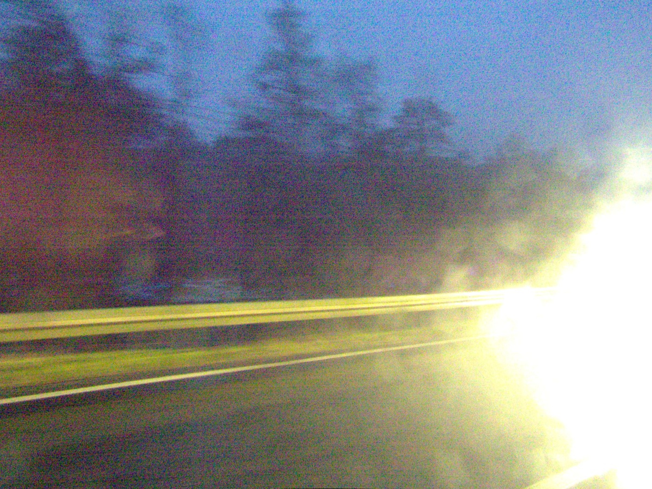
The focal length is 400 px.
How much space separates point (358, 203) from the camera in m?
28.3

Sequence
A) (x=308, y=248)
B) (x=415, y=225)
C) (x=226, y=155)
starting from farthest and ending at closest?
1. (x=415, y=225)
2. (x=308, y=248)
3. (x=226, y=155)

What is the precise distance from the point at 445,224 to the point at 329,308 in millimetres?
37597

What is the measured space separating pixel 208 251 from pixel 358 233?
22.8 meters

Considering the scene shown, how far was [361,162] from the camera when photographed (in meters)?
26.8

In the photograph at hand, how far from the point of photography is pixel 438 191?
45.3 metres

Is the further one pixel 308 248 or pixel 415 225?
pixel 415 225

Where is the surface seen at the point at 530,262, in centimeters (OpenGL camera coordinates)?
(2576, -222, -5036)

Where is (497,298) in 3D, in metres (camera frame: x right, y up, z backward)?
(3.78, -1.14, -8.80)

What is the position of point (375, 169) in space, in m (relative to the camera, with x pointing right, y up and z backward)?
(3.61, 5.24, -29.16)

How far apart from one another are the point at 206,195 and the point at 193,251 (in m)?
24.1

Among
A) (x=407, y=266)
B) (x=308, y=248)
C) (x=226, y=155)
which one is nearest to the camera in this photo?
(x=226, y=155)

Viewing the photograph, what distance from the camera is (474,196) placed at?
4404 cm

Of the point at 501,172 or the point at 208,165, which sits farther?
the point at 501,172

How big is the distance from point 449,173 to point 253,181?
21.5 metres

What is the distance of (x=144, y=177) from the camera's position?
26244 millimetres

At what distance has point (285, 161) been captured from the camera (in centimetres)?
2336

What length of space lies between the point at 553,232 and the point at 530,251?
765cm

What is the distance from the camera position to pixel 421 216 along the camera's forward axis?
143 ft

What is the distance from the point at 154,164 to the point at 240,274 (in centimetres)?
1073

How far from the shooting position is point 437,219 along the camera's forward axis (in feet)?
137

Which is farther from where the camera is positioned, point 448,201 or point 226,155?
point 448,201

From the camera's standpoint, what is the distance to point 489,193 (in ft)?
148
